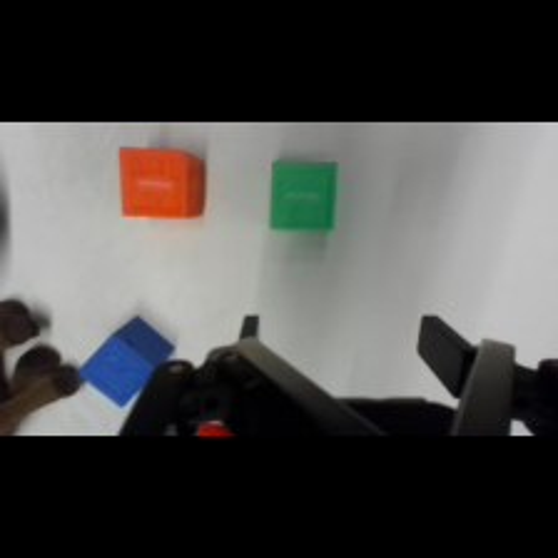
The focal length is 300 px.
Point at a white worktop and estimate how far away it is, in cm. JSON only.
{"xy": [412, 250], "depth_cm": 31.1}
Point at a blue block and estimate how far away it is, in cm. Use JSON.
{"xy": [125, 359], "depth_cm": 28.3}
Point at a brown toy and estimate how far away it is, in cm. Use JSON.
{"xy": [28, 362], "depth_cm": 31.0}
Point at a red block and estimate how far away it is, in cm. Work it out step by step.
Location: (160, 183)
Edge pixels: (163, 150), (163, 217)
Size in pixels = 217 - 150 = 67 px
True size ≈ 5.3 cm
Depth = focal length * true size / size in pixels = 300 * 5.3 / 67 = 23.7 cm
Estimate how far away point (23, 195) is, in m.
0.295
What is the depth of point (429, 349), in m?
0.139
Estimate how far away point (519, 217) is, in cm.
30.6
